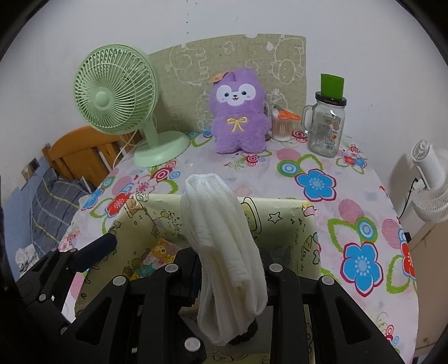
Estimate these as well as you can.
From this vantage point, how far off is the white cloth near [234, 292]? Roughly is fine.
About 6 centimetres

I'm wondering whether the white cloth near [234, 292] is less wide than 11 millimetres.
No

